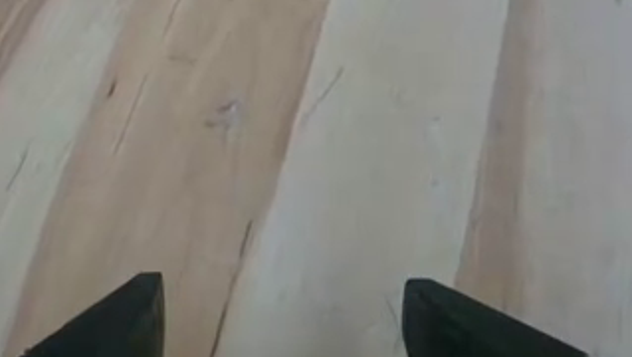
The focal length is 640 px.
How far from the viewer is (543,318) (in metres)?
0.16

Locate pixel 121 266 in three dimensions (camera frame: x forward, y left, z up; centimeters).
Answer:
(13.6, 4.3, -1.9)

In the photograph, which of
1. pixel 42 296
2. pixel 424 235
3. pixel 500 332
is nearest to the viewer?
pixel 500 332

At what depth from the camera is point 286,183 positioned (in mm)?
156

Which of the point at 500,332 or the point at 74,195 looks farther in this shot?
the point at 74,195

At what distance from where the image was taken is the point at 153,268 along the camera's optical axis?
139 millimetres

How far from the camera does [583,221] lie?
0.17m

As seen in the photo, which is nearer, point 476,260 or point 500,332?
point 500,332

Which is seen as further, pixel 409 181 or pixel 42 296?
pixel 409 181

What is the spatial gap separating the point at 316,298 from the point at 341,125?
0.04 meters

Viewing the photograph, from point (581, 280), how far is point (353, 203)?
0.191 ft

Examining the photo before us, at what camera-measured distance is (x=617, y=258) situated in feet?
0.55

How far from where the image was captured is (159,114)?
5.87 inches

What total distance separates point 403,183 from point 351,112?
0.073 ft

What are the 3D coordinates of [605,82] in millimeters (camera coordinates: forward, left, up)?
(180, -75, 25)

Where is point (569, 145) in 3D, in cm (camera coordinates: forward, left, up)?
(17.4, -6.4, 0.8)

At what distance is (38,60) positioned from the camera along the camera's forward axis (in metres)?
0.14

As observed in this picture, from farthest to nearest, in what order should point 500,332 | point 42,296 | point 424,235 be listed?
point 424,235, point 42,296, point 500,332

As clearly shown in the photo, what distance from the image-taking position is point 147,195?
143 millimetres

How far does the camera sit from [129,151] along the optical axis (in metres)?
0.14

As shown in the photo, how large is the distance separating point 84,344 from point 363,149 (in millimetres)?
103

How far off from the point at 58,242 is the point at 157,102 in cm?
4.1

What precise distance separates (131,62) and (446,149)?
3.28 inches
